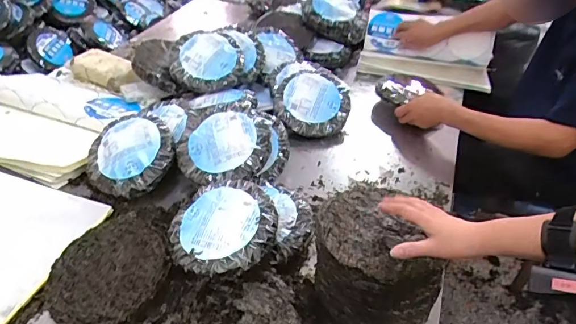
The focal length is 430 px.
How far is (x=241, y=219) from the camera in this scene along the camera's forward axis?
2.472 ft

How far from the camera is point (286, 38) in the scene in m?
1.240

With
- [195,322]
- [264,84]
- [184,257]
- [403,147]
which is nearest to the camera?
[195,322]

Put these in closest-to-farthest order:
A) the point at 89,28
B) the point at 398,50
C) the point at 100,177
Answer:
the point at 100,177 → the point at 398,50 → the point at 89,28

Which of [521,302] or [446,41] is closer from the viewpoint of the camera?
[446,41]

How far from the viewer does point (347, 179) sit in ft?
3.208

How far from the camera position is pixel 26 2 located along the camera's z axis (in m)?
1.613

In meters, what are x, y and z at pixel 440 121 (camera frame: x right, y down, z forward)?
(0.371, -0.097, 1.041)

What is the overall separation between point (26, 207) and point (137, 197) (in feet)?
0.828

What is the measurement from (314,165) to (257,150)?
0.198m

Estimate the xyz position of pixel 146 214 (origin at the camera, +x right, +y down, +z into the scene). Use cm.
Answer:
(-28.4, 10.6, 86.0)

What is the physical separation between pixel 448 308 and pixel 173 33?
1.459m

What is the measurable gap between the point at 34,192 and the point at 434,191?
2.903 ft

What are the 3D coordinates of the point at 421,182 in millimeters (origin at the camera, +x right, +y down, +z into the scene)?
(306, 47, 979)

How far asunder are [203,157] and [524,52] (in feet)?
5.046

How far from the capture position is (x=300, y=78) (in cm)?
110.1

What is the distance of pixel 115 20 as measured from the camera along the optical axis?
6.314 feet

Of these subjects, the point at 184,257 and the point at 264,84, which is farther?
the point at 264,84

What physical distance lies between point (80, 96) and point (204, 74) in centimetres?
34.1

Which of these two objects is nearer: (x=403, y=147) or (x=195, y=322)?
(x=195, y=322)

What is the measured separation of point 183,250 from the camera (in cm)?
74.5

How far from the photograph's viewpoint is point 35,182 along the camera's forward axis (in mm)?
937

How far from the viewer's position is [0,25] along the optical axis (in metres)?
1.522
